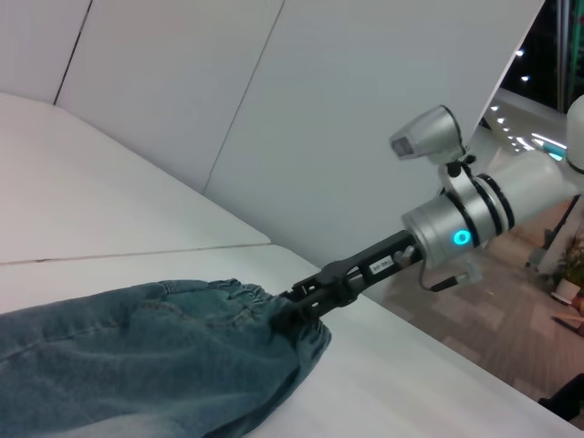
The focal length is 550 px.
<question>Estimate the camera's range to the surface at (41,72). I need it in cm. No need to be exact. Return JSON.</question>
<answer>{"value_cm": 103}</answer>
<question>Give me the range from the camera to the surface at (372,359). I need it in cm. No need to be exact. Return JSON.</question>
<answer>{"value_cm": 61}</answer>
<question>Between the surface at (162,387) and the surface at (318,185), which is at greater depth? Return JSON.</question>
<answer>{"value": "surface at (318,185)"}</answer>
